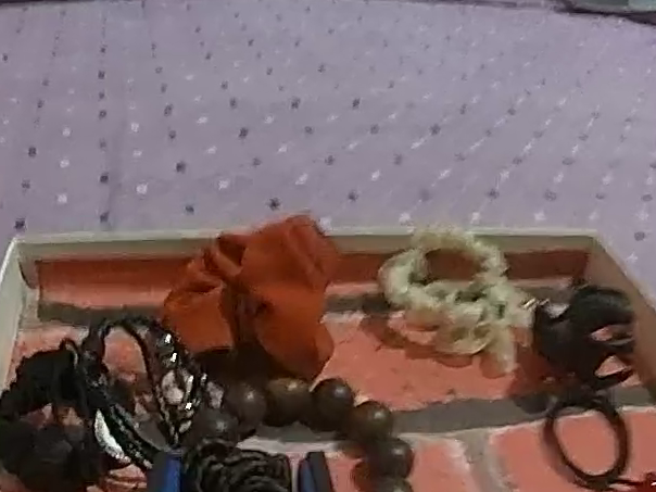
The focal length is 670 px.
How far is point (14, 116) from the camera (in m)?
0.531
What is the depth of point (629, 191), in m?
0.481
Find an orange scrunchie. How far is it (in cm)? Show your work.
Location: (254, 291)
Endpoints: (242, 347), (273, 223)
Apparent span = sqrt((273 - 242)^2 + (347 - 223)^2) = 128 px
Real span ≈ 5.5 cm
Distance = focal length * real span / apparent span = 670 * 5.5 / 128 = 28.8 cm
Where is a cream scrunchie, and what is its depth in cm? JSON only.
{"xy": [471, 315], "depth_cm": 30.7}
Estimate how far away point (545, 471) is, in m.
0.262
